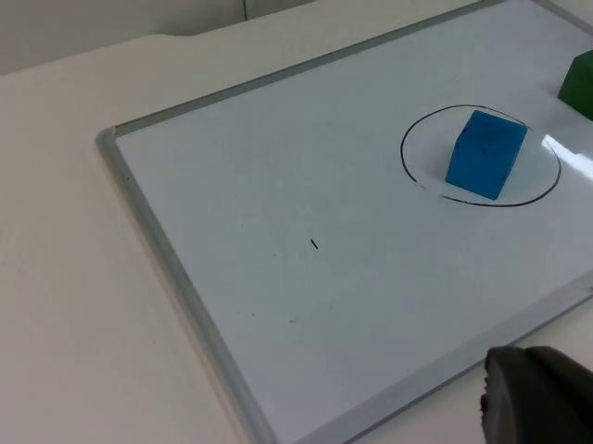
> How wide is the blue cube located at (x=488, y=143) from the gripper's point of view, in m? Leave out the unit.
0.050
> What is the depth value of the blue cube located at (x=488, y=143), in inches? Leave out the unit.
19.0
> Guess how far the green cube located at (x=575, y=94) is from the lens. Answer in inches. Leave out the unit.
22.9
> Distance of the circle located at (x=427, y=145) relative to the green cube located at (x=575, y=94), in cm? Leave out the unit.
16.5
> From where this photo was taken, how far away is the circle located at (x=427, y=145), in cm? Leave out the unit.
55.9
